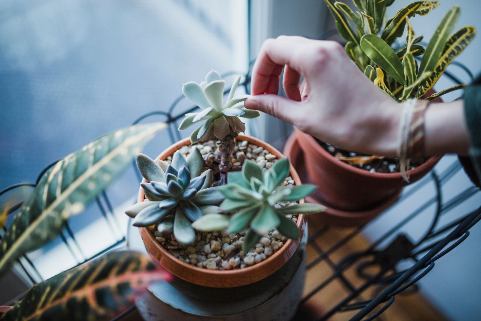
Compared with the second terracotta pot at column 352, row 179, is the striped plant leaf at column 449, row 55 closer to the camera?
yes
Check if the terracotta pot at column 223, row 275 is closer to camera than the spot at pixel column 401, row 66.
yes
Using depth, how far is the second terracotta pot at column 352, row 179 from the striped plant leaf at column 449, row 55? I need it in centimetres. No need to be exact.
17 centimetres
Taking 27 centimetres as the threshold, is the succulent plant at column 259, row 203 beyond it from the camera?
yes
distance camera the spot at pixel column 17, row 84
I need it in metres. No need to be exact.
0.72 metres
